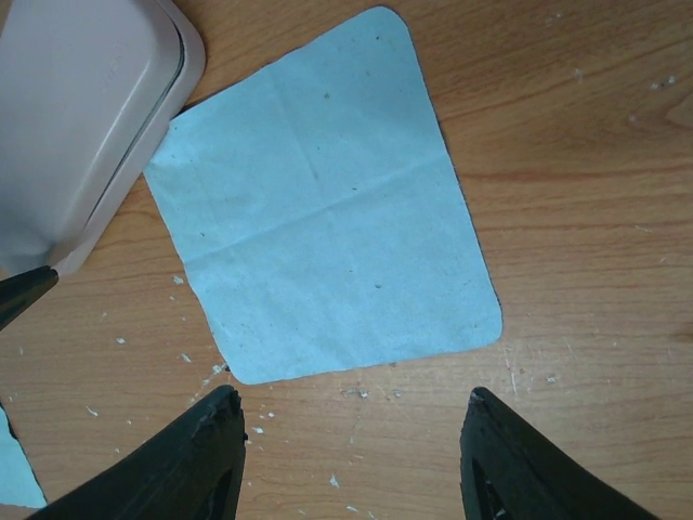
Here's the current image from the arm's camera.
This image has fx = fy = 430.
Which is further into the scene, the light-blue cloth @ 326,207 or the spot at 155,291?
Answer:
The spot at 155,291
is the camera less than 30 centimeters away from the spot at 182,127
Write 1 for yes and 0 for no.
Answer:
1
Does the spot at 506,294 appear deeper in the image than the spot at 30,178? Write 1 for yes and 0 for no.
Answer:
0
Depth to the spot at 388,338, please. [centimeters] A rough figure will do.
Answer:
19 centimeters
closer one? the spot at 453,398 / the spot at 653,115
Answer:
The spot at 653,115
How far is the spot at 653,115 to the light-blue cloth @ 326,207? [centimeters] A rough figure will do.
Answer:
12 centimeters
